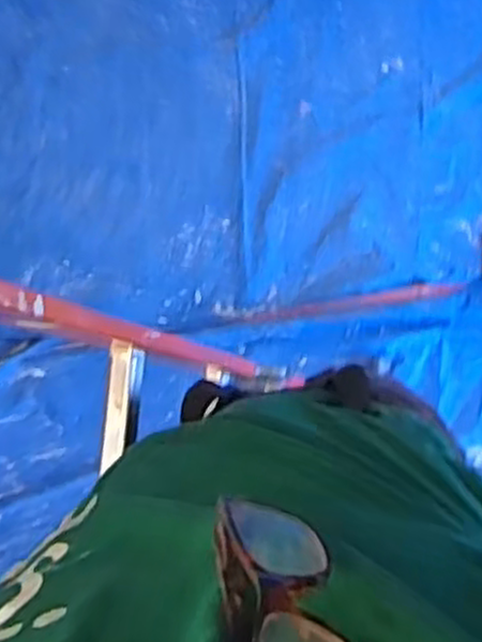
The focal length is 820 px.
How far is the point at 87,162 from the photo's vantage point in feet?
8.19

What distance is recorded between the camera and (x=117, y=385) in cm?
86.1

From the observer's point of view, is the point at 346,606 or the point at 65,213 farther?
the point at 65,213

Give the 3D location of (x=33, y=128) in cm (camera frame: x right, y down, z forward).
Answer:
(-62.8, -59.0, 251.2)

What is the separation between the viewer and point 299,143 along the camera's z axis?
246.5 cm

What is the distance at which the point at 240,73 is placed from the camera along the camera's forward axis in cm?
249.6

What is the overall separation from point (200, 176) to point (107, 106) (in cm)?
36.2

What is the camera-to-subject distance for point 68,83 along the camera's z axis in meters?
2.52

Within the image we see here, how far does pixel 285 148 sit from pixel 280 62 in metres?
0.28

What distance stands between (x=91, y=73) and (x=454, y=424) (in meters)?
1.52

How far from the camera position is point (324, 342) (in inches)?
92.36

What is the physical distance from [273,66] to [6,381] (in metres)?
1.22

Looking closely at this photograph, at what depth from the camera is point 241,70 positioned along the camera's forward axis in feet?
8.19

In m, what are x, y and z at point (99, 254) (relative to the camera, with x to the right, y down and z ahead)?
(-0.414, -0.200, 2.449)

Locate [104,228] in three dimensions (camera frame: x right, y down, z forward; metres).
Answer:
(-0.402, -0.277, 2.462)

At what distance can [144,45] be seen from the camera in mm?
2517

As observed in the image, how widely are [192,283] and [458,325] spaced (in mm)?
786

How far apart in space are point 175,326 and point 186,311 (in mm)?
54

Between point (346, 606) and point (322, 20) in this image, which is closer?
point (346, 606)

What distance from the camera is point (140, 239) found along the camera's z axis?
244.8cm
